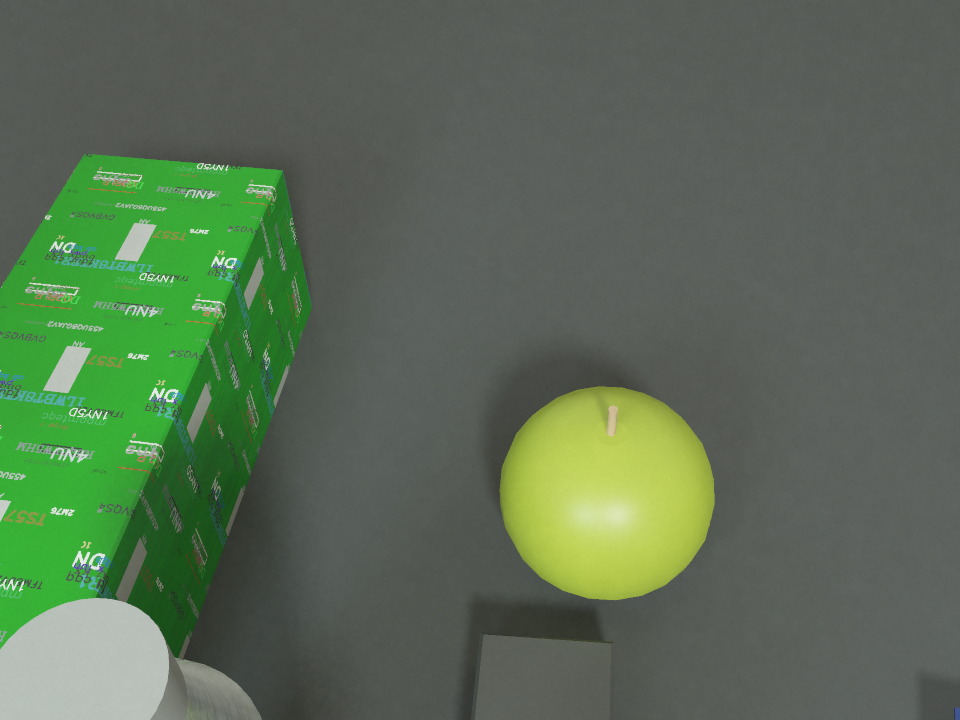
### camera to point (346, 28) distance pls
54.1 centimeters.

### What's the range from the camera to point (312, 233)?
44.5 centimeters.

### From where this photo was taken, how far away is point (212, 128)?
49.3 centimeters.

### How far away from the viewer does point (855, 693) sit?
31.2 centimeters.

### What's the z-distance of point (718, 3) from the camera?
54.4 centimeters.

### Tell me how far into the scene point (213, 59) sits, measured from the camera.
52.8 centimeters.

